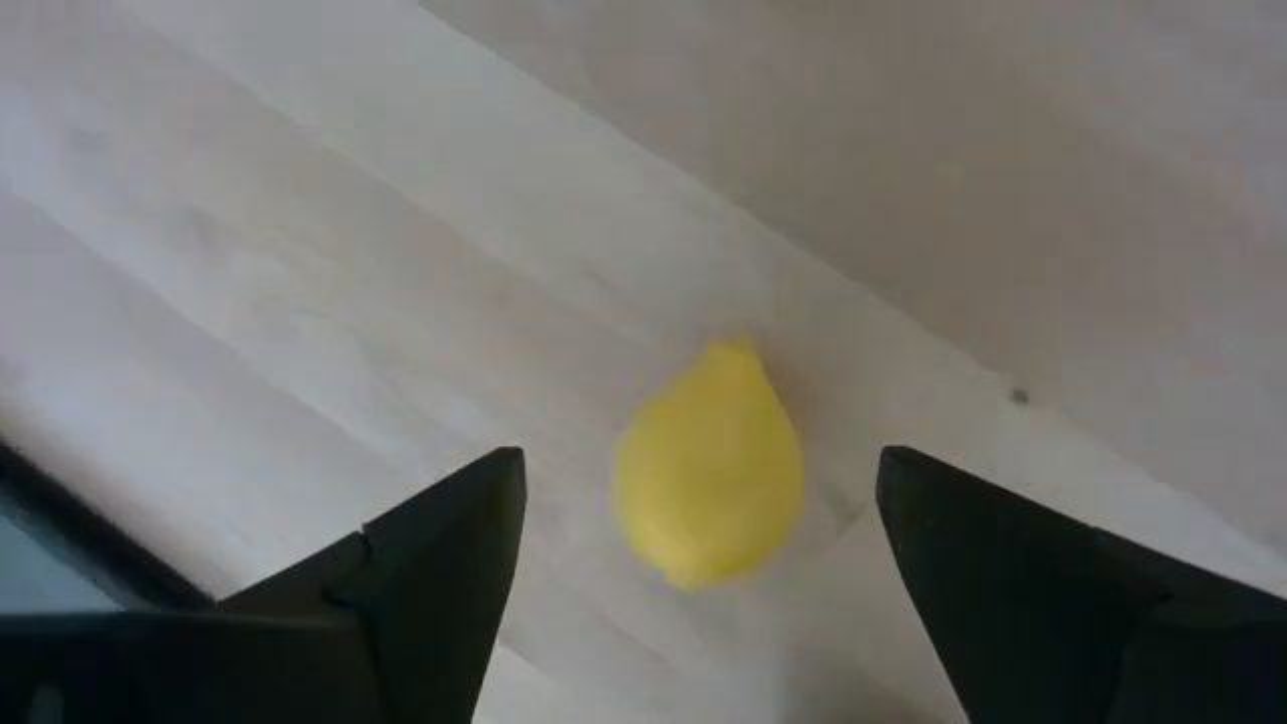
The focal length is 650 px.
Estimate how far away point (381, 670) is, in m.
0.061
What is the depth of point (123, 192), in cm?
21.5
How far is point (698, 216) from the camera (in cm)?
14.8
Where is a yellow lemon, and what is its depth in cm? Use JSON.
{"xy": [708, 467], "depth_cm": 13.4}
